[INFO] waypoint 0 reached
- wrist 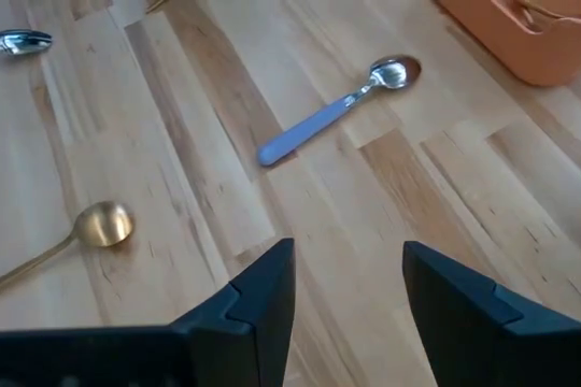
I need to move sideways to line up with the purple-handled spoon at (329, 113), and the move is 0.7 cm to the left.
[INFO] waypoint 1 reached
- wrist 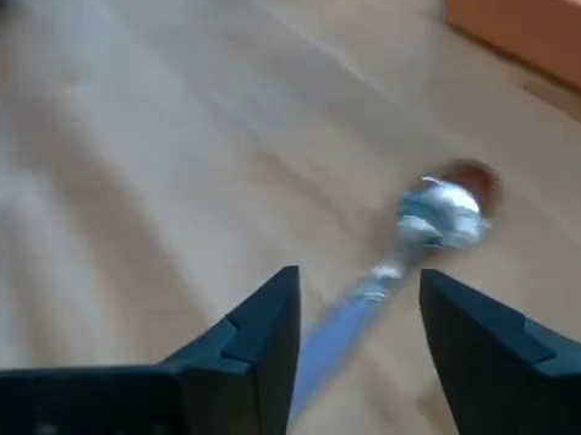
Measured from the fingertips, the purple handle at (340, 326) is 5.6 cm away.
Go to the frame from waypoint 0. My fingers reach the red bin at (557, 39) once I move 14.6 cm to the right, 7.1 cm up and 15.9 cm forward.
